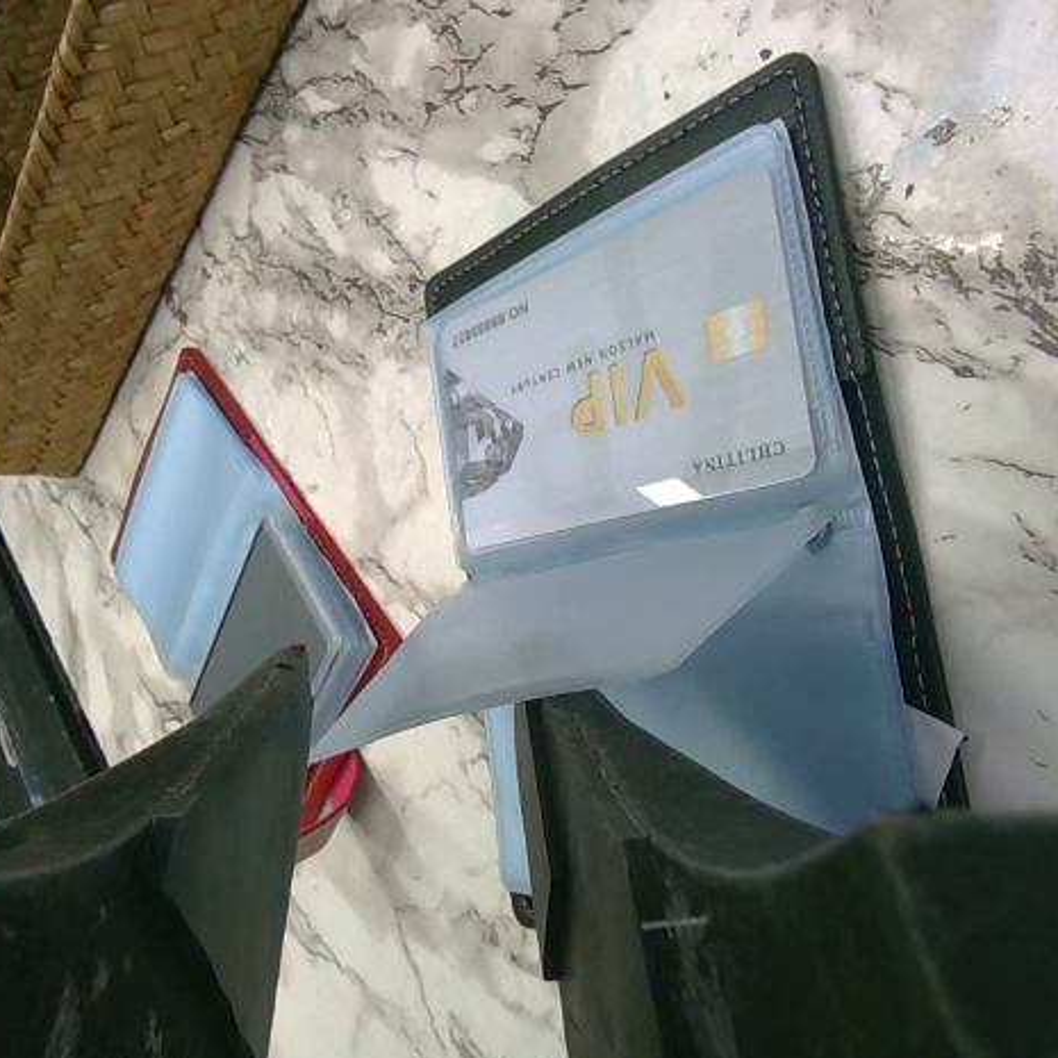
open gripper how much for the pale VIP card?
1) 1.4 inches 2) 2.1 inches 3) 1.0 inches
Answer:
2
